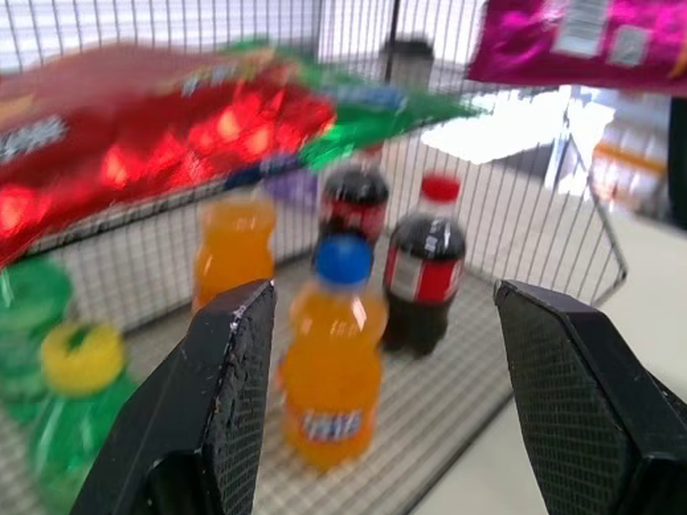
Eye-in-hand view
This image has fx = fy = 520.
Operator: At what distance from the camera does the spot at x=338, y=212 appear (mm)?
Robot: 451 mm
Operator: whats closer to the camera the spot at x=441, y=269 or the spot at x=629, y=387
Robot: the spot at x=629, y=387
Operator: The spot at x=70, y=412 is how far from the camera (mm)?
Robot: 216 mm
